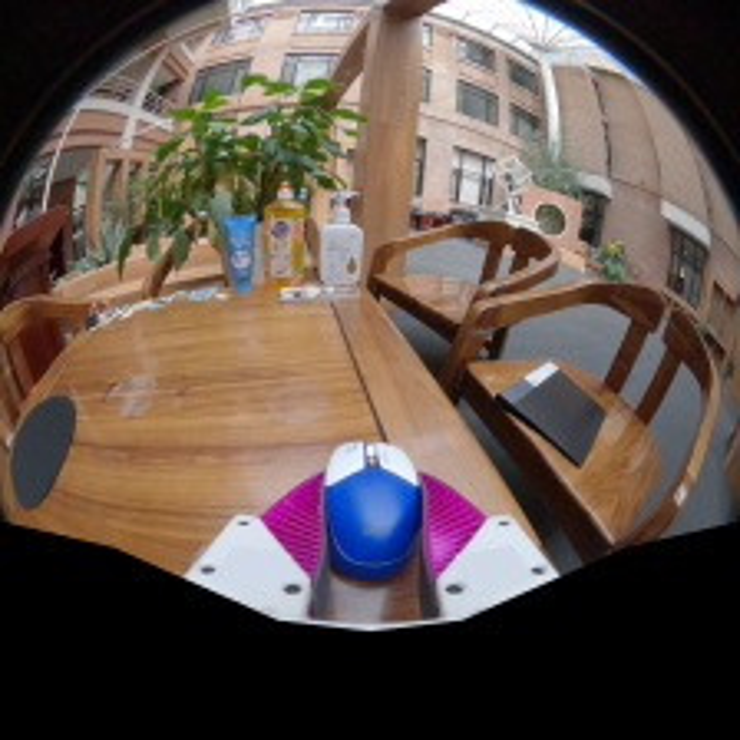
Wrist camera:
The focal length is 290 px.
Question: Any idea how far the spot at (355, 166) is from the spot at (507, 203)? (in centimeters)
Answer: 512.3

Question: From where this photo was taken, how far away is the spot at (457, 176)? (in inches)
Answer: 233.0

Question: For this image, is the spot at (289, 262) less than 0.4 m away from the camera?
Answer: no

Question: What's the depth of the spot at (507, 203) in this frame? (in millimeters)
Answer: 4901

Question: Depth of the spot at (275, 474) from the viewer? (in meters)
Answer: 0.207

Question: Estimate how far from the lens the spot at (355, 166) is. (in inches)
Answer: 57.2

